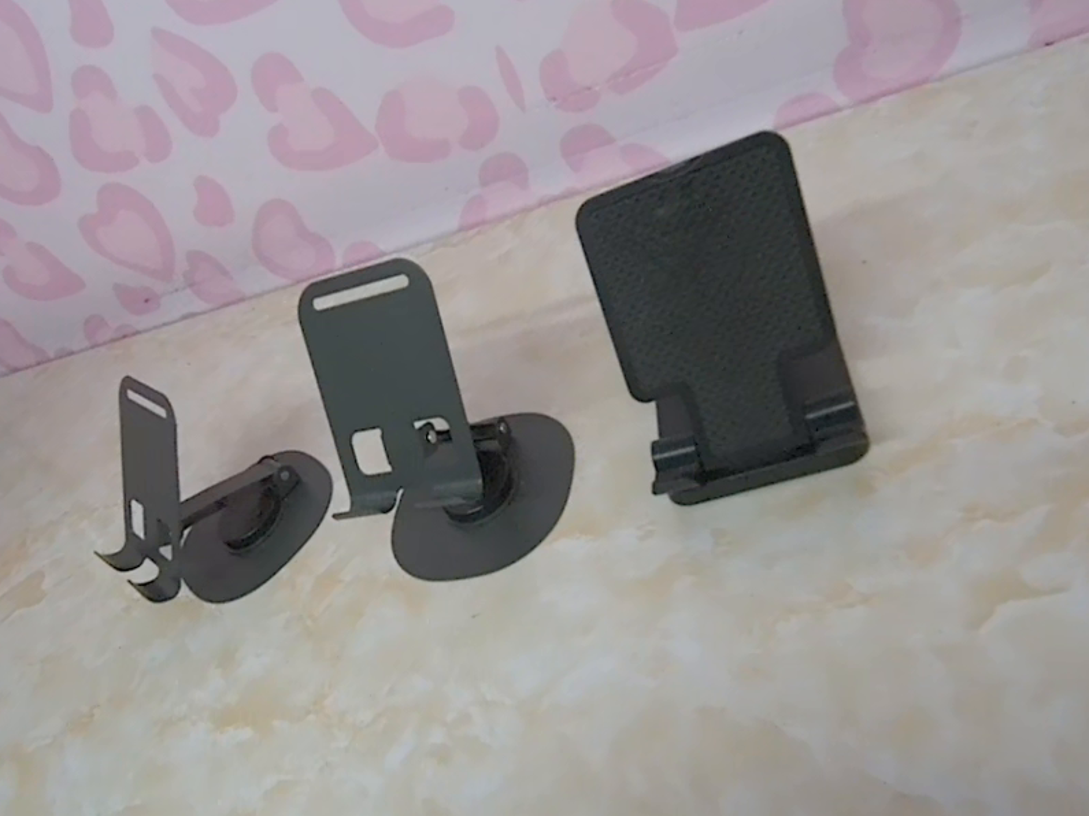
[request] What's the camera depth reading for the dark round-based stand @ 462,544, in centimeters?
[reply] ~37 centimeters.
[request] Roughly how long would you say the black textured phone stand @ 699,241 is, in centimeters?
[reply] ~10 centimeters.
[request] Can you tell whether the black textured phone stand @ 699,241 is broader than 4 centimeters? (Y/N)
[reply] Y.
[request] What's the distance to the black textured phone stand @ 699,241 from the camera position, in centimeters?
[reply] ~29 centimeters.
